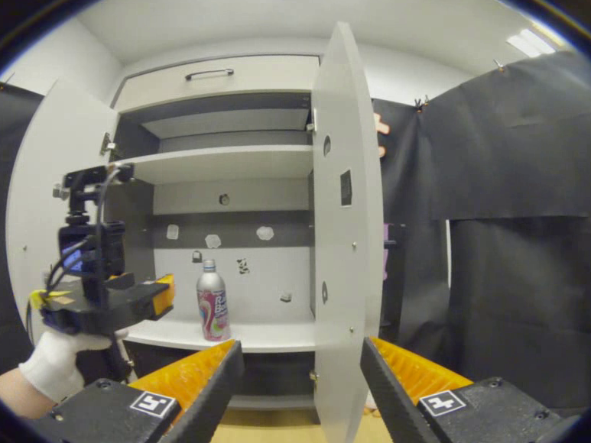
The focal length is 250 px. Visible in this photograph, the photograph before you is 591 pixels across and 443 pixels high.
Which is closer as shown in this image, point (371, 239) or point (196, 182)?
point (371, 239)

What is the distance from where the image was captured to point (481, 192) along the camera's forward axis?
0.766 m

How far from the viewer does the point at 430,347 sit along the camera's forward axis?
974 mm

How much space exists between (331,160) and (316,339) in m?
0.409

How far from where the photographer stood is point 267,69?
0.510 metres

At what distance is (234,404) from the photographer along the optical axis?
460 mm

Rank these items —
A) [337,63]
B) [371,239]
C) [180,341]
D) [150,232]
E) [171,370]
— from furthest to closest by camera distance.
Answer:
[150,232] → [180,341] → [337,63] → [371,239] → [171,370]

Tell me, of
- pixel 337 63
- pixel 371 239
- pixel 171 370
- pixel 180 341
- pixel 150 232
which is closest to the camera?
pixel 171 370

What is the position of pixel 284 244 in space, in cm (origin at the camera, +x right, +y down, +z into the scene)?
(-3.3, 7.4, 71.1)

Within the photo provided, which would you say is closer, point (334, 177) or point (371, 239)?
point (371, 239)

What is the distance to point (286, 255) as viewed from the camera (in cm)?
70.9

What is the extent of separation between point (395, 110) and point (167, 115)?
1.085 metres

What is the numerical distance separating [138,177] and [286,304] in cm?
60.3

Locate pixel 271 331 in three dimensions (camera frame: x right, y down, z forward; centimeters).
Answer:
(-6.2, 30.6, 54.8)

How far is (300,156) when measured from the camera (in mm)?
547

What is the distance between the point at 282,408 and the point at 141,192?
2.567 ft

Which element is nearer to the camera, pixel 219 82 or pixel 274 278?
pixel 219 82

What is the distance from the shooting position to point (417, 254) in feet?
3.389

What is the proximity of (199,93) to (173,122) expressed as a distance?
7.17 inches

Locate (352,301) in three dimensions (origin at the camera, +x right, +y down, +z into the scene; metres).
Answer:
(0.066, 0.102, 0.259)

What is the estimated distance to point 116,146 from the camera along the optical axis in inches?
17.62

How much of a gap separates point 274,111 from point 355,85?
1.501 ft

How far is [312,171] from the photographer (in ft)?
2.191
